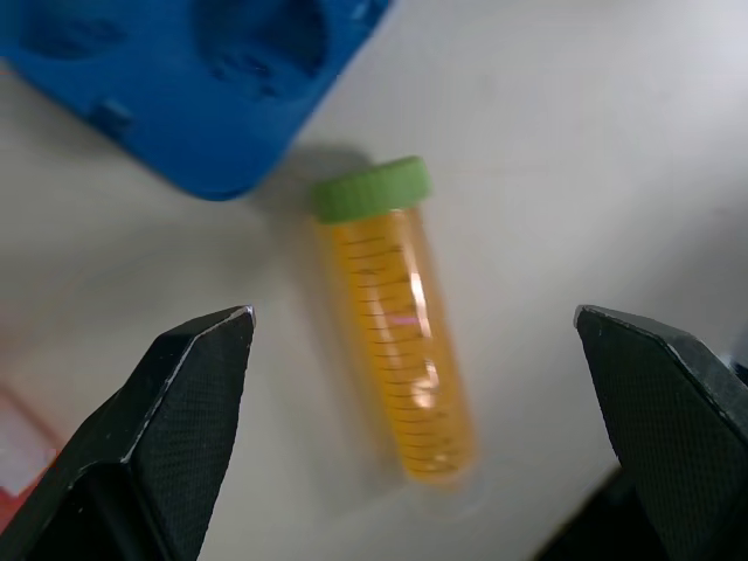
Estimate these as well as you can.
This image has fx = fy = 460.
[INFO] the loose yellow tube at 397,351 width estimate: 3.3 cm.
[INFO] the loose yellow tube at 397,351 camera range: 14.9 cm.
